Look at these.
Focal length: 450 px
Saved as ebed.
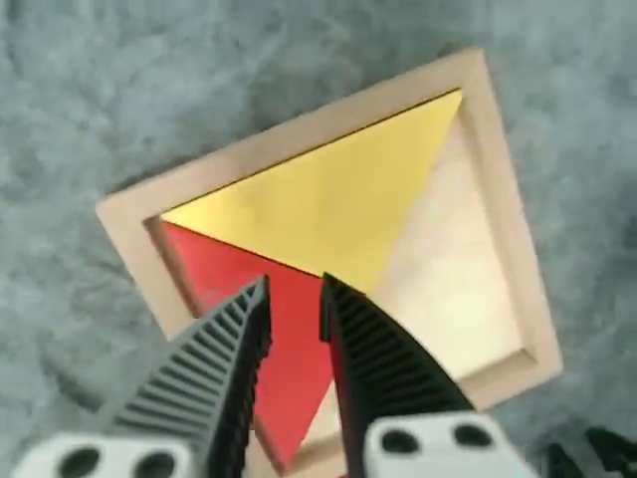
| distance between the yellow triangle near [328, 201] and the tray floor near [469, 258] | 0.051 meters |
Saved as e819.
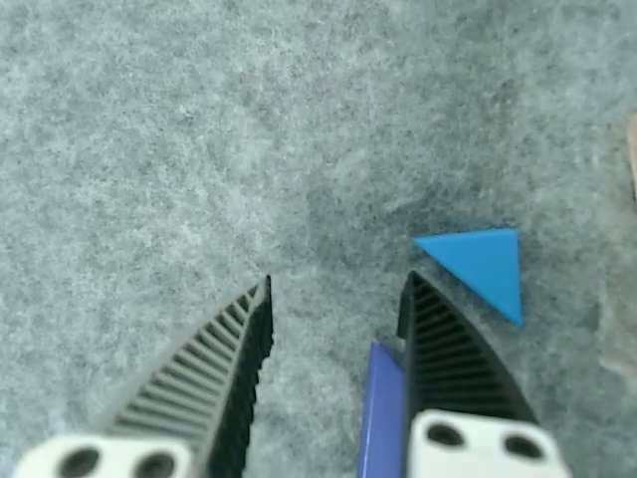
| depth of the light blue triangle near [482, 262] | 0.149 meters |
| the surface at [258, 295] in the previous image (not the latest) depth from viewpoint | 0.114 meters |
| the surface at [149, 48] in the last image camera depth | 0.163 meters |
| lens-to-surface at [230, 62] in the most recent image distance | 0.161 meters |
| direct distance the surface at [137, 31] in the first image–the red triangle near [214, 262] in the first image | 0.067 meters |
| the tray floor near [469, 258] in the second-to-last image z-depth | 0.146 meters |
